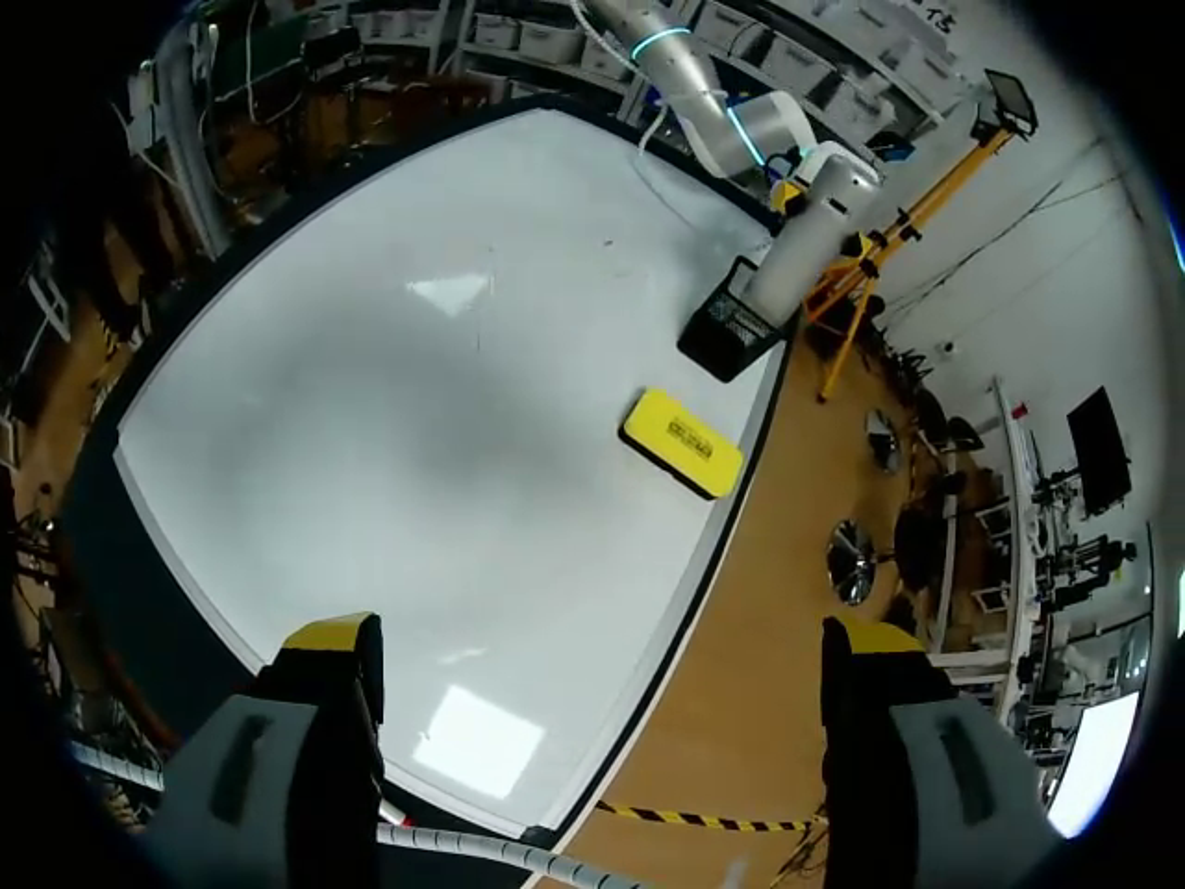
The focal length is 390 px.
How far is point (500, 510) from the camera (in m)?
0.28
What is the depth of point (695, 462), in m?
0.33
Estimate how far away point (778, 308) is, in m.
0.30
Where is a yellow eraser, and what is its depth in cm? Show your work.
Position in the image: (660, 426)
Edges: (634, 409), (736, 480)
Apparent span = √((736 − 634)² + (480 − 409)²) = 124 px
Physical span ≈ 11.0 cm
Depth = focal length × physical span / apparent span = 390 × 11.0 / 124 = 34.6 cm
